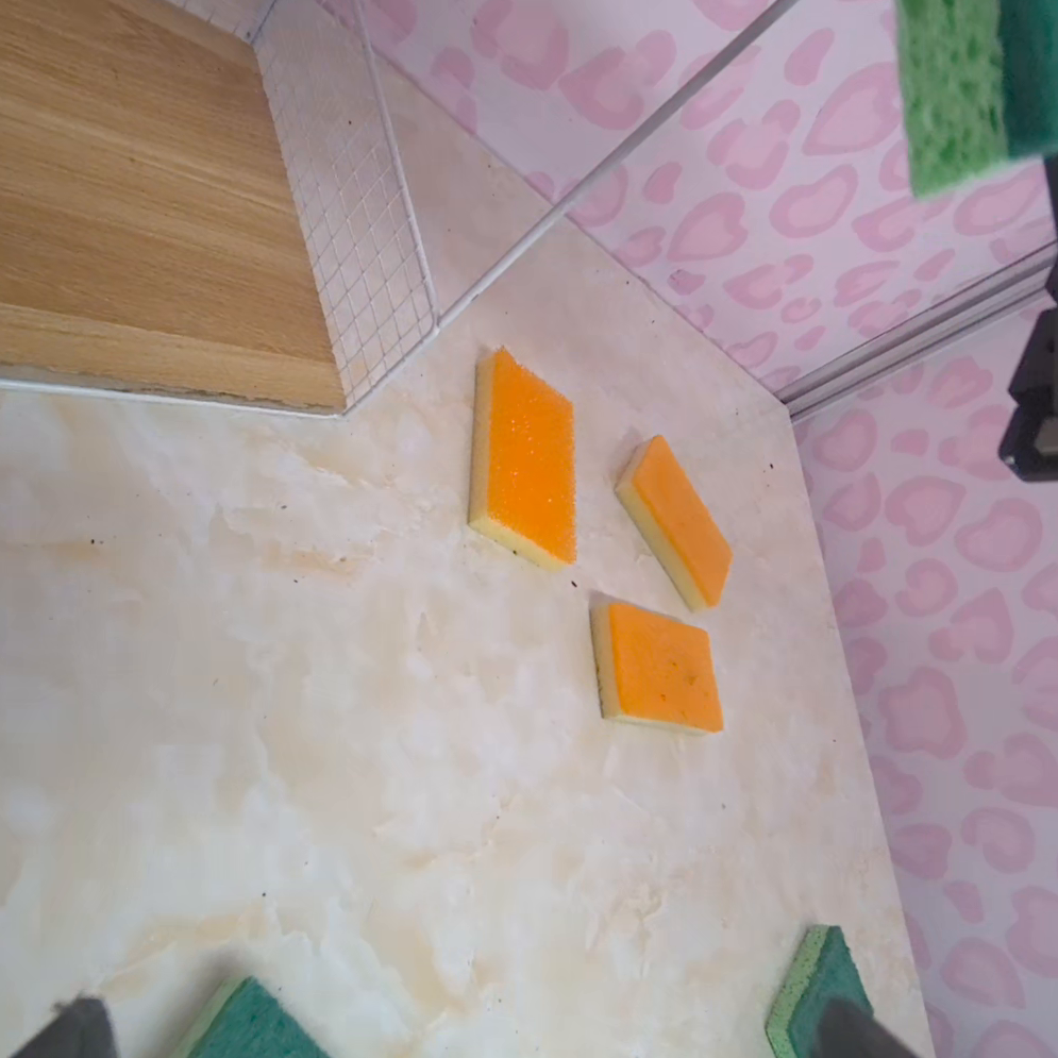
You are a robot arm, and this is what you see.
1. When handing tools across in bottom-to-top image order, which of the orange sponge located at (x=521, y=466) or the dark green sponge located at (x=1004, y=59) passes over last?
the dark green sponge
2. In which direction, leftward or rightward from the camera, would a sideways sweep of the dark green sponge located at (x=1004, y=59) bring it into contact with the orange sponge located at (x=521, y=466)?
leftward
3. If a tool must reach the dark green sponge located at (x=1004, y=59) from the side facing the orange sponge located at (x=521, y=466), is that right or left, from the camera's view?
left
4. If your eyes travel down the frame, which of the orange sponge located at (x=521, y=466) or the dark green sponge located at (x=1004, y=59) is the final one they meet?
the orange sponge
